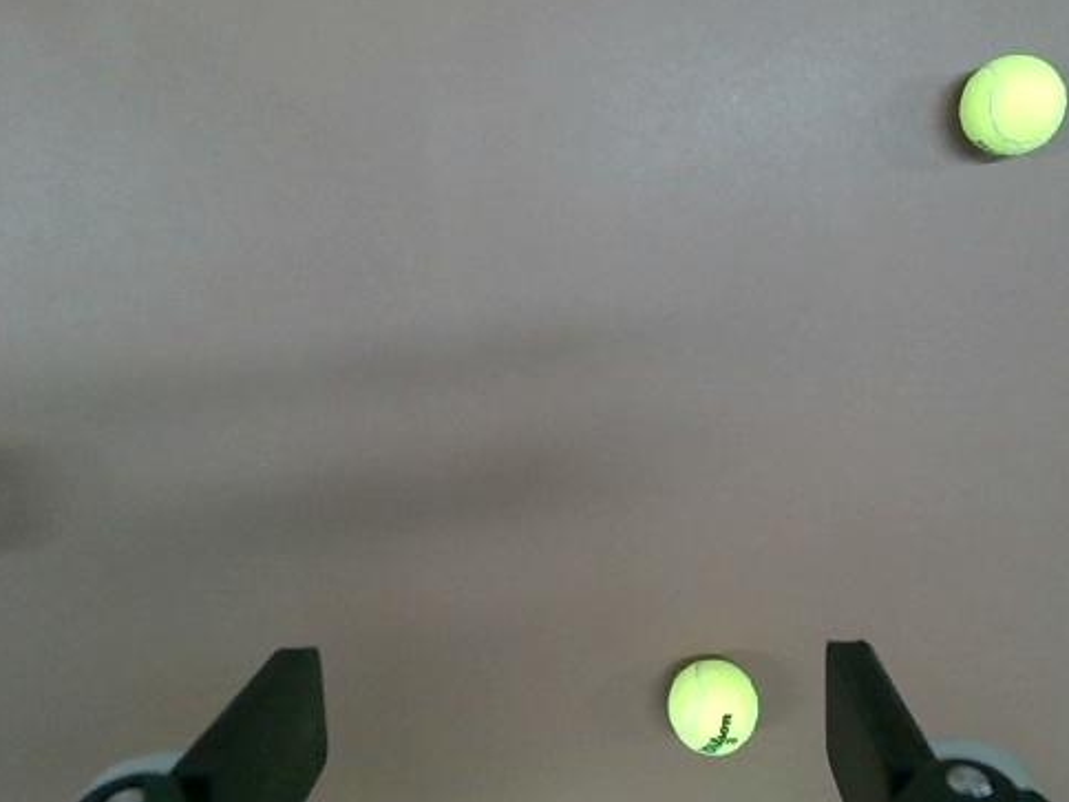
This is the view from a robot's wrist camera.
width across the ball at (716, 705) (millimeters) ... 71
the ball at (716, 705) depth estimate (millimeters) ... 635
